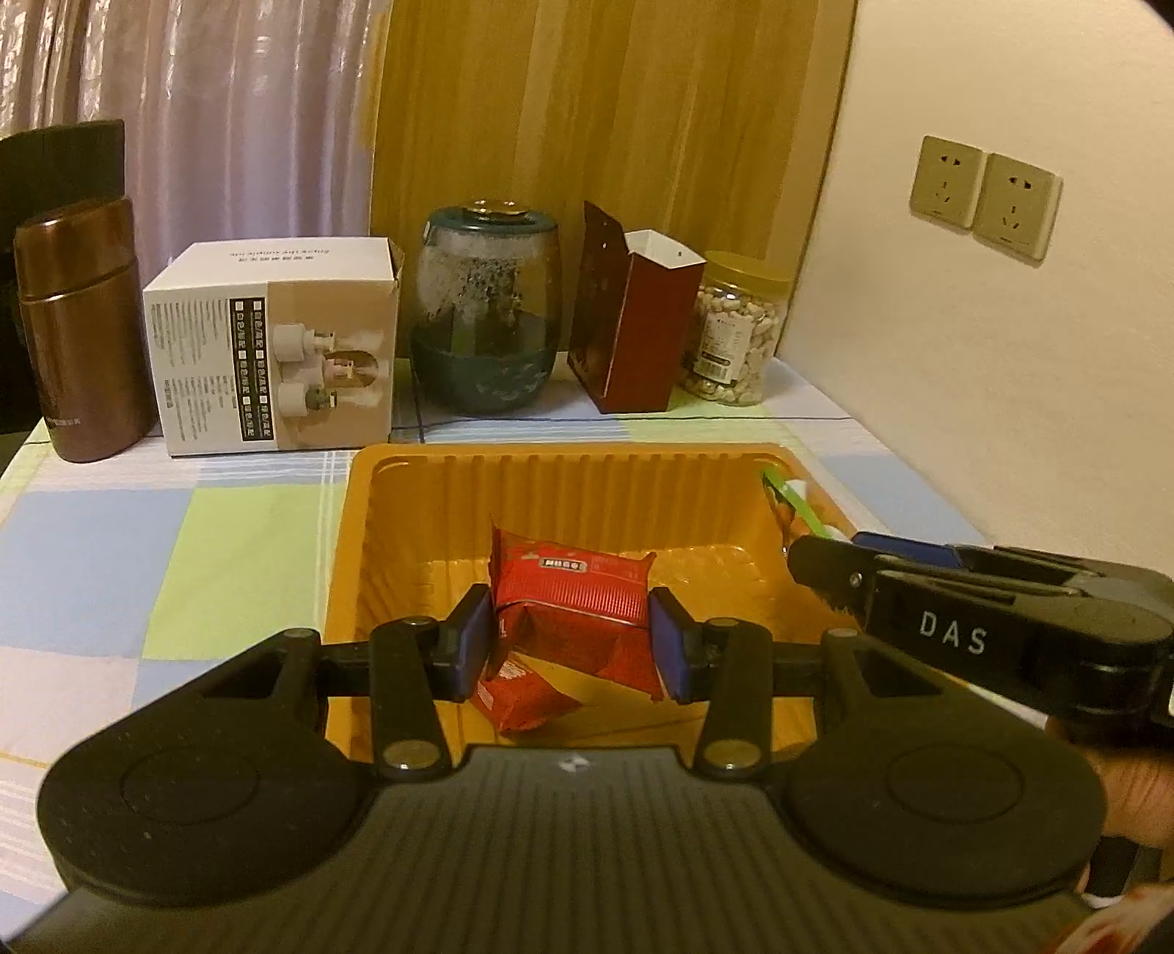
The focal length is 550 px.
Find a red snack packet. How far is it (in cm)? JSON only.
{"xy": [572, 607], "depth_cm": 13.7}
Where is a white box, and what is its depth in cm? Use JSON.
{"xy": [271, 339], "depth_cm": 31.9}
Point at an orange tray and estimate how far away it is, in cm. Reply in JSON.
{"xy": [422, 511], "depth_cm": 29.6}
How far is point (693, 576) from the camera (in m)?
0.328
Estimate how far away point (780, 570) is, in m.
0.321
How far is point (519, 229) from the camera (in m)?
0.376
